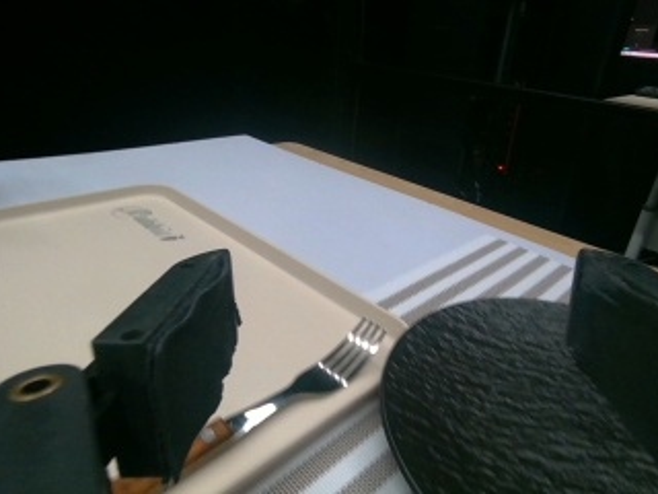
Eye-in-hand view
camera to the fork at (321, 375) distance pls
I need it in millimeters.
261 millimeters

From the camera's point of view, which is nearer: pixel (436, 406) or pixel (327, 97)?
Pixel (436, 406)

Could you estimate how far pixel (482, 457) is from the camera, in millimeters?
202 millimeters

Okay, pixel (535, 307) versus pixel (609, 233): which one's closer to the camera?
Pixel (535, 307)

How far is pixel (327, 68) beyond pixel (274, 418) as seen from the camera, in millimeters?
1092 millimeters

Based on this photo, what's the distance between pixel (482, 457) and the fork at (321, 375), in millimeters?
98 millimeters

